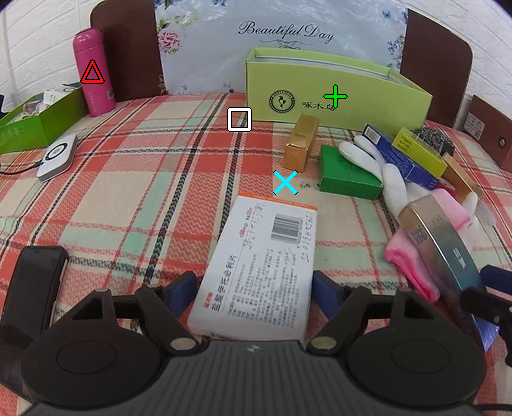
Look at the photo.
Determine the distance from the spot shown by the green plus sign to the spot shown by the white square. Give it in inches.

5.5in

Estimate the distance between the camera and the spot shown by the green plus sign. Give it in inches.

10.9in

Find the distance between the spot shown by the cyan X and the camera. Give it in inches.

9.2in

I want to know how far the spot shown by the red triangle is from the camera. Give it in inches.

12.7in

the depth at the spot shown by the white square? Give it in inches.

12.6in

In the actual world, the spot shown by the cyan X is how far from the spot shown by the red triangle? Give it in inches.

17.2in

